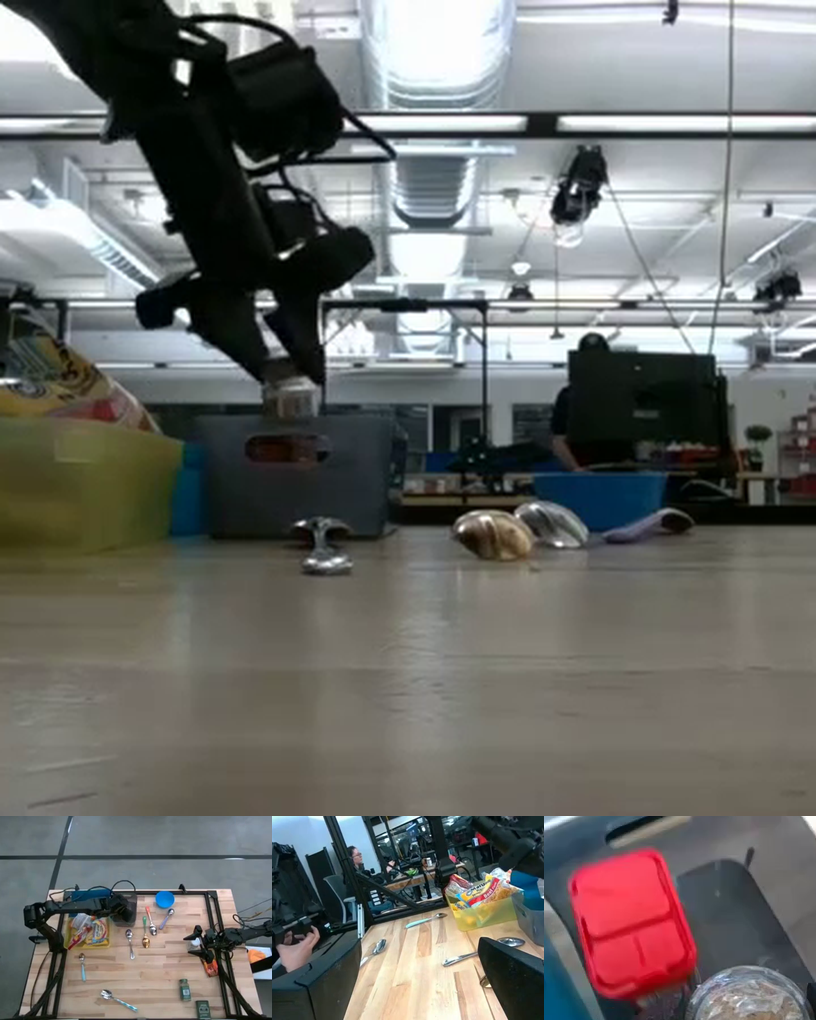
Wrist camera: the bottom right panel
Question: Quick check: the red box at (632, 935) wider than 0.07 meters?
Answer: No.

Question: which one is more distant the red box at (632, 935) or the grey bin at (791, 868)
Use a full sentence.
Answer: Of the red box at (632, 935) and the grey bin at (791, 868), the camera is farther from the grey bin.

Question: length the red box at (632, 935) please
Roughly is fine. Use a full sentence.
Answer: The actual length of the red box at (632, 935) is close to 0.07 meters.

